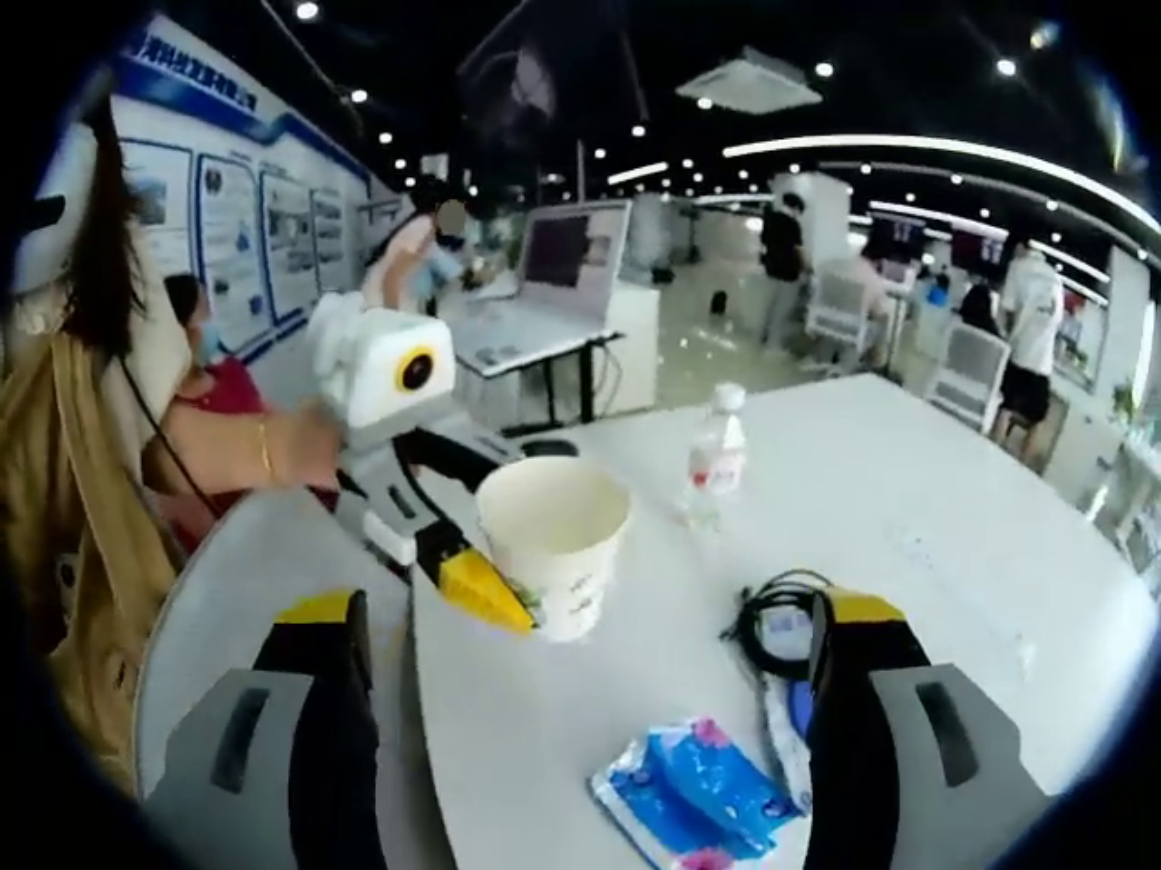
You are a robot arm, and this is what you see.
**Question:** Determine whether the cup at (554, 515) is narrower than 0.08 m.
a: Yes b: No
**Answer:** a

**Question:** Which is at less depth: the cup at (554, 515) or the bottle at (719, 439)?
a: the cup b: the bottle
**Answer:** a

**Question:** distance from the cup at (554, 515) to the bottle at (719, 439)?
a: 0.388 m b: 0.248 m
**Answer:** b

